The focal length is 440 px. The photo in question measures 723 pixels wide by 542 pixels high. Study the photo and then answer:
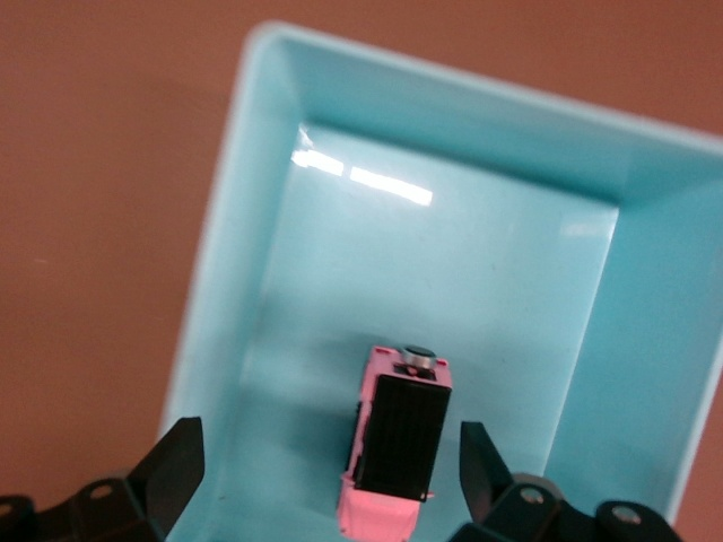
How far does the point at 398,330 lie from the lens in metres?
0.29

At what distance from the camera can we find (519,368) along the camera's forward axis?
0.30 metres

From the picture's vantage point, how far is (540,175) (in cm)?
28.0

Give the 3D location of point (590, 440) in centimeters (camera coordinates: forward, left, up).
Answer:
(26.7, -13.9, -10.4)

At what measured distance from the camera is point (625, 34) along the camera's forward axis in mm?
289

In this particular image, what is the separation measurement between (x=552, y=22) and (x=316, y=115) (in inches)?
6.67

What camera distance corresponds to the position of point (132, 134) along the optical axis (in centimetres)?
28.7

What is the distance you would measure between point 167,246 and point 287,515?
20.2 centimetres

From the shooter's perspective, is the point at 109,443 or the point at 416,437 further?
the point at 109,443

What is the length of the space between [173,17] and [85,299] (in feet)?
0.65

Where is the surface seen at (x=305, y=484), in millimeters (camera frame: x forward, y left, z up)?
(299, 40, -146)

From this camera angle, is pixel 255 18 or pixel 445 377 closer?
pixel 445 377

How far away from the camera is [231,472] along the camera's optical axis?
0.30 meters

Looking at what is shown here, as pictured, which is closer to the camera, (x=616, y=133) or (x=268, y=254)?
(x=616, y=133)

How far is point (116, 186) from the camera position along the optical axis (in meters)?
0.29

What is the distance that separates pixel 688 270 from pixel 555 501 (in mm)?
181

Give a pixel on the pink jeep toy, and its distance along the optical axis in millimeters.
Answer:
[397, 451], 243 millimeters

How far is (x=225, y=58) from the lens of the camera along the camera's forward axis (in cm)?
28.6
